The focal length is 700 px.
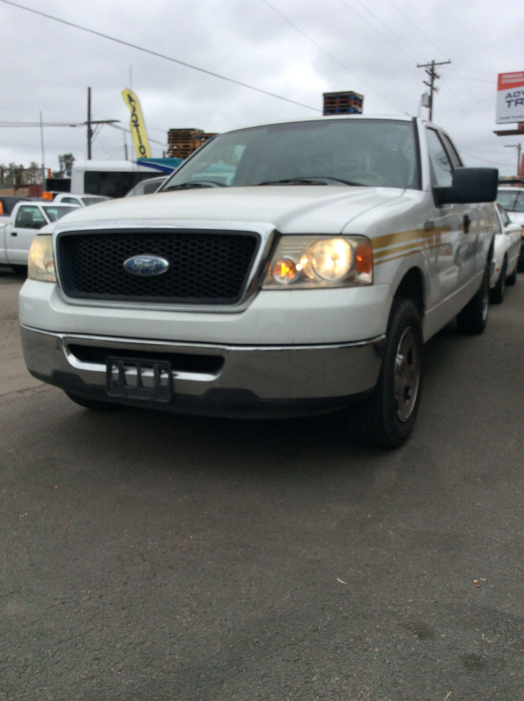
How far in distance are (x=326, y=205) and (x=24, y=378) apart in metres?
3.12

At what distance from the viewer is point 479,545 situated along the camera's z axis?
273 centimetres

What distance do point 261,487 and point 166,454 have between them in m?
0.63

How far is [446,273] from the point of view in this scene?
4.53 metres

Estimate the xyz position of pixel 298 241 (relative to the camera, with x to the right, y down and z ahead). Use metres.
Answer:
(0.16, -0.47, 2.99)

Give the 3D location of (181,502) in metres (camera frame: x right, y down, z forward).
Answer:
(-0.36, 0.68, 3.09)

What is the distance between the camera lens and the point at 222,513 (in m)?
2.99

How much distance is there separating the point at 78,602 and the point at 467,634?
4.16 ft

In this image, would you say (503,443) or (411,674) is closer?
(411,674)

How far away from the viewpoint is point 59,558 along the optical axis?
2.62m

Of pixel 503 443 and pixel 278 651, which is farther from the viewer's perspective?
pixel 503 443

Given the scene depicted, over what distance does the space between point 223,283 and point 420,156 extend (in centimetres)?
189

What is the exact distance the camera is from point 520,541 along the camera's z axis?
2762mm

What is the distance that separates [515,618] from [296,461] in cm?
149

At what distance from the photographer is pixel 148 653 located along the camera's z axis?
2.08 meters

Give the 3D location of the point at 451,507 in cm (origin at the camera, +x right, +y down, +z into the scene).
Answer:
(84, 69, 307)

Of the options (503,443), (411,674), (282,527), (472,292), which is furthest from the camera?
(472,292)

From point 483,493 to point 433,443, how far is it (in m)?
0.66

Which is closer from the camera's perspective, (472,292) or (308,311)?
(308,311)

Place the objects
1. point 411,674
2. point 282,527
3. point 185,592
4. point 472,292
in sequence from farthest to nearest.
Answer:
point 472,292 > point 282,527 > point 185,592 > point 411,674

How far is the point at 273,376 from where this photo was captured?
2.95 meters

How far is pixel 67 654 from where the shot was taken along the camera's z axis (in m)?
2.07

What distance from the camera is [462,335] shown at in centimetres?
704
